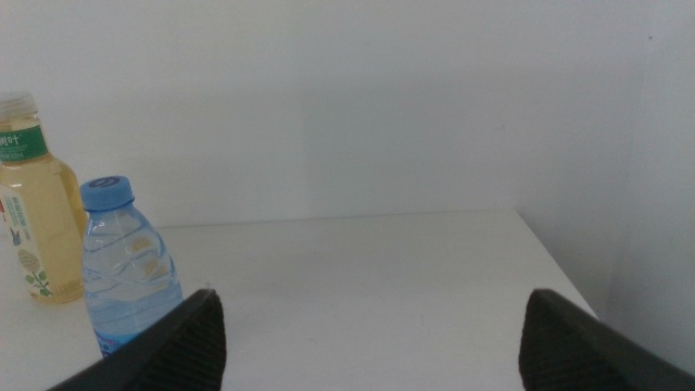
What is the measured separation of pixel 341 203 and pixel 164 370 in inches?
22.30

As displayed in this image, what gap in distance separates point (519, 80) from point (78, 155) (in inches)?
21.82

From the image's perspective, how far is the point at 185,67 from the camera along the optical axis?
58.3cm

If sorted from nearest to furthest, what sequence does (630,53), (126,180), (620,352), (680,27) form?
(620,352), (126,180), (680,27), (630,53)

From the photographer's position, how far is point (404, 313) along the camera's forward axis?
0.447m

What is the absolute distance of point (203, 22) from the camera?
1.848 ft

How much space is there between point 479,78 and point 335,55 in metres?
0.175

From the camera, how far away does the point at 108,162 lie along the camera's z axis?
0.628 meters

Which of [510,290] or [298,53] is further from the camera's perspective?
[298,53]

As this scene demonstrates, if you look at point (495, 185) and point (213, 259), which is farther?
point (495, 185)

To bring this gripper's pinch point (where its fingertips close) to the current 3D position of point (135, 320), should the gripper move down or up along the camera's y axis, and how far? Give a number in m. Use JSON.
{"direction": "down", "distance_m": 0.054}

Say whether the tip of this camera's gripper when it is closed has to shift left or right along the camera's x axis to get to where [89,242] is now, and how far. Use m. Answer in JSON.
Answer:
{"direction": "left", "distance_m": 0.178}

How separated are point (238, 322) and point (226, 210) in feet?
0.757

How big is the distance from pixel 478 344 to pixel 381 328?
8.1cm

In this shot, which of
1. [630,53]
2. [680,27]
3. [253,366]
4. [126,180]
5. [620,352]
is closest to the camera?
[620,352]

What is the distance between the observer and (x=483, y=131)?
614 millimetres

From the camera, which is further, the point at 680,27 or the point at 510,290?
the point at 680,27

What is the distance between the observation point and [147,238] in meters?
0.347

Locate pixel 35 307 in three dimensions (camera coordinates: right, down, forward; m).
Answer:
(-0.310, 0.112, 0.500)

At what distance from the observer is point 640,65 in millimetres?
583

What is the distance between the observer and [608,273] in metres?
0.692

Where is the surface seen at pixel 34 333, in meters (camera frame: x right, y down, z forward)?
(-0.284, 0.126, 0.456)

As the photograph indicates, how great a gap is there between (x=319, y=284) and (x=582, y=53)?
0.406 m

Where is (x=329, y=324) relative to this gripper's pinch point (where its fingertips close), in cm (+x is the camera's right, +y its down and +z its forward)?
(-1.7, 8.1, 32.1)

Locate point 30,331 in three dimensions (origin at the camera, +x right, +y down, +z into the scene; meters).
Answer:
(-0.289, 0.125, 0.460)

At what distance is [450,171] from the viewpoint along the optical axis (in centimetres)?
63.3

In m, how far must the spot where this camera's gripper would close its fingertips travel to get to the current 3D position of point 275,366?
0.296
